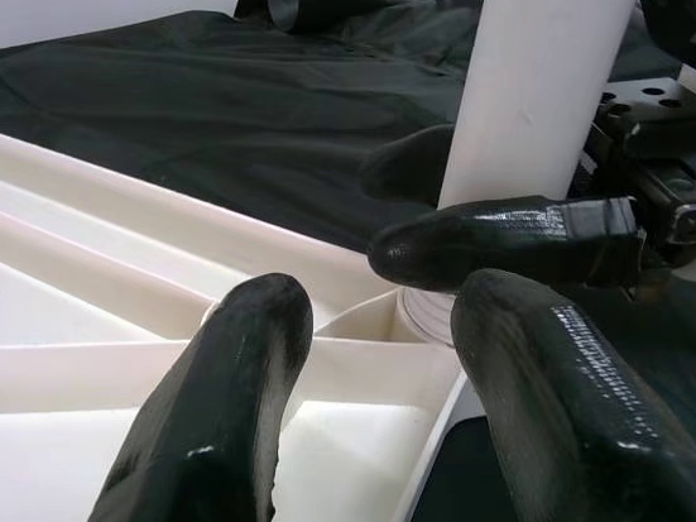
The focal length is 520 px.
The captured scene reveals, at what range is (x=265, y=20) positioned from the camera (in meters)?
0.727

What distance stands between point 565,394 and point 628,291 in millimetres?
95

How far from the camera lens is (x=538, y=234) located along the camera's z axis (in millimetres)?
126

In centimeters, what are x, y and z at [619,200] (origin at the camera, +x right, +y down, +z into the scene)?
(6.8, -1.5, 13.0)

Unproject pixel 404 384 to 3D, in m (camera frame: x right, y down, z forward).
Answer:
(0.020, 0.043, 0.181)

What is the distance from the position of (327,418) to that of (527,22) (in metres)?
0.137

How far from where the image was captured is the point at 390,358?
174 millimetres

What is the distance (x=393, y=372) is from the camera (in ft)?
0.582

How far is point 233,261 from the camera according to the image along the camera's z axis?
23.1cm

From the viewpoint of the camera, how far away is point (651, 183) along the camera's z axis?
131 millimetres

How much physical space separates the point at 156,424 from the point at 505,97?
106 millimetres

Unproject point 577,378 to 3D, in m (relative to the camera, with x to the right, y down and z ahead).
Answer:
(0.028, 0.014, 0.062)

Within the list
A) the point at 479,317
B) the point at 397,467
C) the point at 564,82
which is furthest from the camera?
the point at 397,467

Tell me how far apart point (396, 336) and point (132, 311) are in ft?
0.375

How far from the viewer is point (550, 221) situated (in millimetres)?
127

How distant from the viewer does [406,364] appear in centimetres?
17.6

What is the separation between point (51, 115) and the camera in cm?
45.6

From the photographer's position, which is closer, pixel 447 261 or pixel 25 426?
pixel 447 261

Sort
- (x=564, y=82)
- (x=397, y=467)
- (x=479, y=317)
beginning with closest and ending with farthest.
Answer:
1. (x=479, y=317)
2. (x=564, y=82)
3. (x=397, y=467)

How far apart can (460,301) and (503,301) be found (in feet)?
0.075

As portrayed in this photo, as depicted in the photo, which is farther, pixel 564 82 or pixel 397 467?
pixel 397 467

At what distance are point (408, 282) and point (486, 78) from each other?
54 mm
